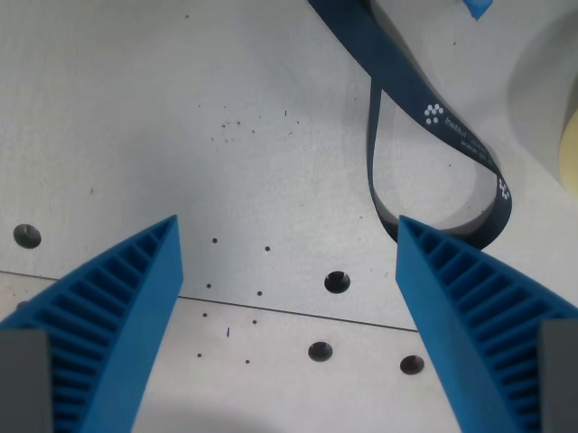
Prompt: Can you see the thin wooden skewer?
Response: no

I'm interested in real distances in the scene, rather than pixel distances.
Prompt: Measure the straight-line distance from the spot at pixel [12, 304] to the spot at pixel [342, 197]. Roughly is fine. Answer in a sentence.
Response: A straight line from the spot at pixel [12, 304] to the spot at pixel [342, 197] would be 0.25 meters long.

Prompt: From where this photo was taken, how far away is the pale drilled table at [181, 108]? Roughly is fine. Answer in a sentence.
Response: Along the camera's viewing axis, the pale drilled table at [181, 108] is 0.33 meters out.

